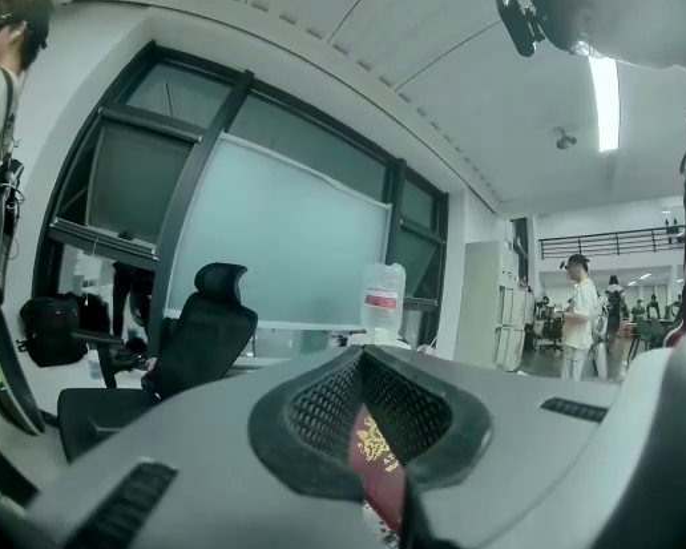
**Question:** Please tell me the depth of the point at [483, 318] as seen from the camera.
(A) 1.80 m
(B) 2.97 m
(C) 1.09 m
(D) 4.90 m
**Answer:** A

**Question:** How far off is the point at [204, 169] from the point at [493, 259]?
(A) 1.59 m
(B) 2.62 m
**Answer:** B

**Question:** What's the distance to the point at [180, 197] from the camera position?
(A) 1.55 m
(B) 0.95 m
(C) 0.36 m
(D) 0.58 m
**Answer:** B

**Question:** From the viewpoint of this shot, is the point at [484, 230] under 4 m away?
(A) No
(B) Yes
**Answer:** B

